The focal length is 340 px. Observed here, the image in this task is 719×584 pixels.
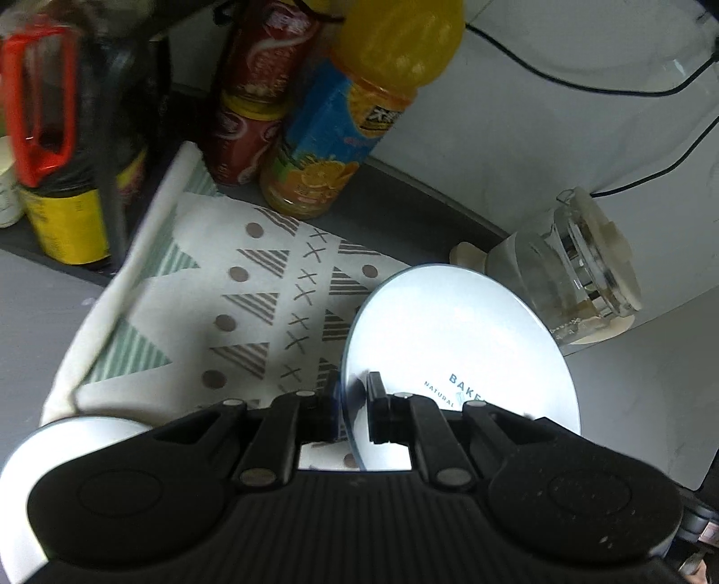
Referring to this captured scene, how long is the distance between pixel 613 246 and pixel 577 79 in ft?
0.58

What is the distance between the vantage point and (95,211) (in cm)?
15.1

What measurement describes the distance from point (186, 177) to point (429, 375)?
223 millimetres

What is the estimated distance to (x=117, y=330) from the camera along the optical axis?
20.1 centimetres

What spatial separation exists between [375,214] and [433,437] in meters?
0.32

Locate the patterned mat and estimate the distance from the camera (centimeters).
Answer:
(252, 306), 26.7 centimeters

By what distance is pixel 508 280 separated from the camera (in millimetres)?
331

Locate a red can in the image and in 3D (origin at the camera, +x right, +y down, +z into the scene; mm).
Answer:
[256, 90], at (-79, -167, 220)

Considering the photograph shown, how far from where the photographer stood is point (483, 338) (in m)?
0.21

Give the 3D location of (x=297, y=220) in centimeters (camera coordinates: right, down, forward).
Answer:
(-5.7, -7.7, 31.5)

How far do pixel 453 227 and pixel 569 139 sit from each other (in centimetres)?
19.5

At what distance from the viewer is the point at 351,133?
0.23 meters

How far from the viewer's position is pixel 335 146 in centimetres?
24.3

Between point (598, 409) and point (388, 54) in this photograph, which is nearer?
point (388, 54)

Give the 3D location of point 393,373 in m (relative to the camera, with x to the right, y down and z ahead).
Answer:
(0.020, 0.040, 0.178)

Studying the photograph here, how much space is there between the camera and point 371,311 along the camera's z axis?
0.558 feet

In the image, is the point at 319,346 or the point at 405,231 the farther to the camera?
the point at 405,231

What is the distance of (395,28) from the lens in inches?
6.28

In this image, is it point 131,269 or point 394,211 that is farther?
point 394,211
